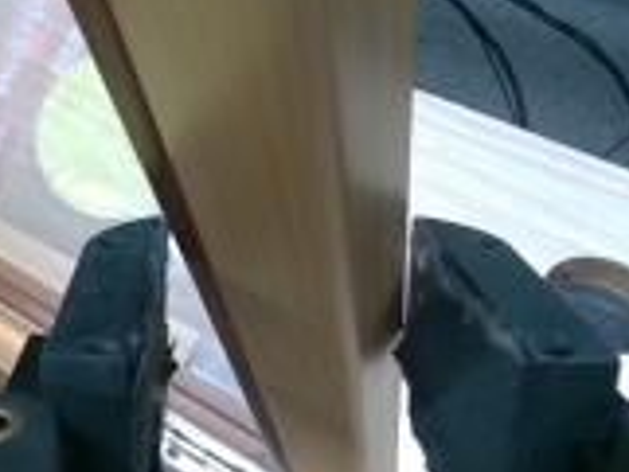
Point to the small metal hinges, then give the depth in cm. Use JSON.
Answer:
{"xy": [216, 470], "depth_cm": 21.7}

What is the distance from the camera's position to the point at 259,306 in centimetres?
9.4

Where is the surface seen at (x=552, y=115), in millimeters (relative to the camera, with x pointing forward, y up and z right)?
(1434, 197, 380)

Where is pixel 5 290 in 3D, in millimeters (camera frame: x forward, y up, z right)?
(243, -16, -92)

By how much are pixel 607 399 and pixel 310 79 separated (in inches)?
1.52

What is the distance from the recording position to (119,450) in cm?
7.2

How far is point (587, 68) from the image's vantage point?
1.524 m

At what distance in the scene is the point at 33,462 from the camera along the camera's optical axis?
0.202 feet

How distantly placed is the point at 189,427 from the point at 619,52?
1495 mm

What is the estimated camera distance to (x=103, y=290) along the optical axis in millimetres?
80

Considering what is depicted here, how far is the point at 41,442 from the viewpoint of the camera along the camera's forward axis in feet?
0.208

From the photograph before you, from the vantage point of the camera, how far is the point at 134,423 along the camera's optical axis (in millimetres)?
73

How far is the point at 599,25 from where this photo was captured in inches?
63.38
